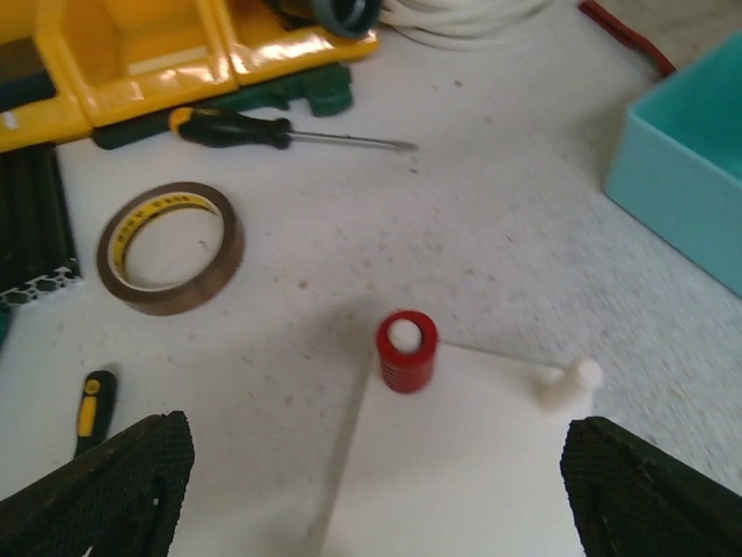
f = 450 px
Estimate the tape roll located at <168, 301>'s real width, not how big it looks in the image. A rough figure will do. 98 millimeters
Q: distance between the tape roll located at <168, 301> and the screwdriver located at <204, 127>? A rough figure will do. 148 millimeters
